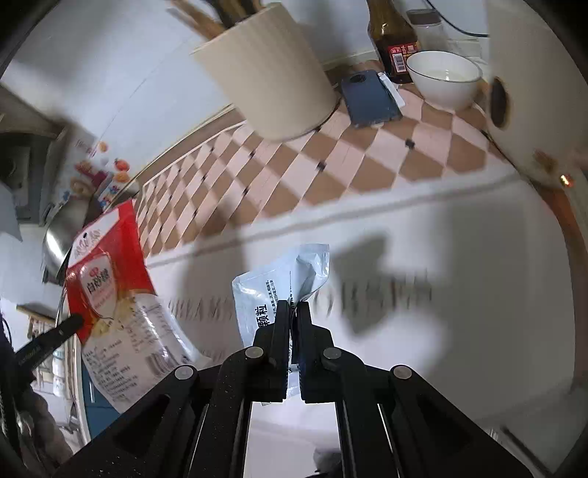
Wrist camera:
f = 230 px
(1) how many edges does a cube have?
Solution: a cube has 12 edges.
(2) How far does the small white sachet at (272,291) lie from the point of view of this shot?
Solution: About 13.4 cm.
(3) Is the spot at (202,118) nearer the camera than the spot at (361,71), or is it the reverse?
Solution: The spot at (361,71).
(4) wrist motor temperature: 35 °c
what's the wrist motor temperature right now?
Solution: the wrist motor is at 35 °c.
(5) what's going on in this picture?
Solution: a black gripper is holding a small white packet over a table, with a red and white bag held up on the left and a bottle, a bowl and other items at the back.
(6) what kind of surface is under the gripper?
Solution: it's a white tabletop or covering with a brown and white diamond pattern along the back.
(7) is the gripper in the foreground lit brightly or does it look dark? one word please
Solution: dark
(8) distance from camera to the spot at (329,114)?
Solution: About 29.8 cm.
